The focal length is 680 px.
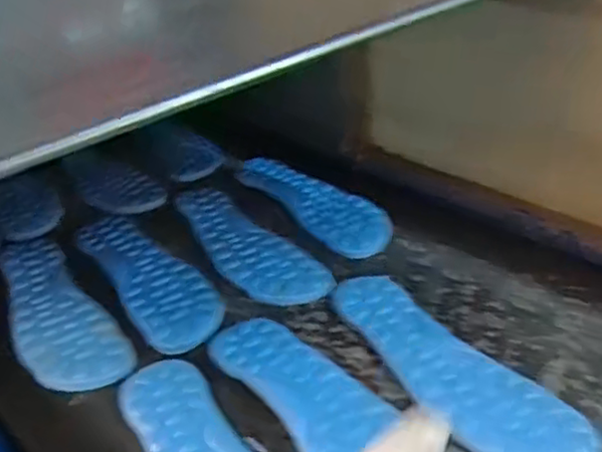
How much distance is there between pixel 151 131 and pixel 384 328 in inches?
17.50

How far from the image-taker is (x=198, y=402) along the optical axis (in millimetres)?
535

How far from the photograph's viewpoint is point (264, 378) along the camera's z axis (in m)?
0.55

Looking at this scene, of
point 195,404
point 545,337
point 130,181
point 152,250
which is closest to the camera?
point 195,404

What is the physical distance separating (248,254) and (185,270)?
0.07 m

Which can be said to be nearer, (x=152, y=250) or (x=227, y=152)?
(x=152, y=250)

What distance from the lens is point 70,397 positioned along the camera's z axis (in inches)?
21.93

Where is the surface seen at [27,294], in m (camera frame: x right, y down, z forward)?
(-0.275, 0.068, 0.669)

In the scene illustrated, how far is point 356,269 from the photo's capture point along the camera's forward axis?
0.68 meters

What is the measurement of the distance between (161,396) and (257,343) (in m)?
0.09

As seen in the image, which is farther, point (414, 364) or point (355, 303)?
point (355, 303)

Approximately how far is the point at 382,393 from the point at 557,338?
0.17m

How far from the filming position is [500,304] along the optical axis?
0.63 metres

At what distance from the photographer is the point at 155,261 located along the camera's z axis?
70.9 centimetres

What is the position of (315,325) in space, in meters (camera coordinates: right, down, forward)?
(0.014, 0.091, 0.624)

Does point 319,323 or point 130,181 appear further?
point 130,181

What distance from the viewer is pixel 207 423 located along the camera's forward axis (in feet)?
1.70

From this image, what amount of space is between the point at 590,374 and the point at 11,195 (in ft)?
2.14

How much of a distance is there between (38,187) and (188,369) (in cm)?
38.3

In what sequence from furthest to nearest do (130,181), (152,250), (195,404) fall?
(130,181) > (152,250) > (195,404)

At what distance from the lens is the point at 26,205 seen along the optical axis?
2.665ft

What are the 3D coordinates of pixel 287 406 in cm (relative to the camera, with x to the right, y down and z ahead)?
(-1.1, 14.1, 52.7)

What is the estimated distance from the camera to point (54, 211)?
2.719ft
